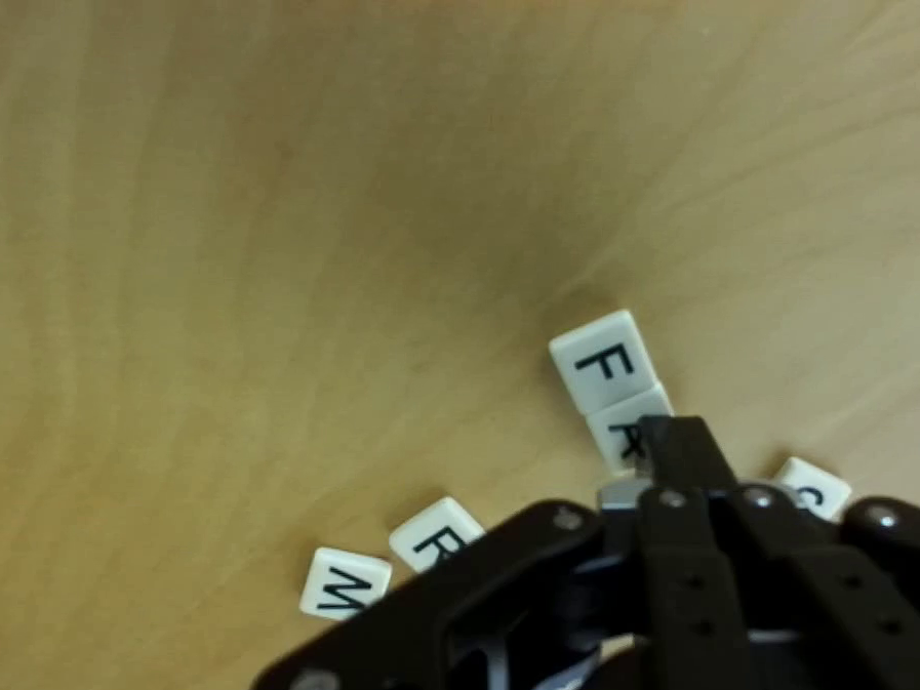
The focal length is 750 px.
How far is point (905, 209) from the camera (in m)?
0.155
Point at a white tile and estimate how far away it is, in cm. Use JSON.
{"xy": [598, 352], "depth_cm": 15.9}
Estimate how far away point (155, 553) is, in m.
0.176
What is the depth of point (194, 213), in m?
0.142
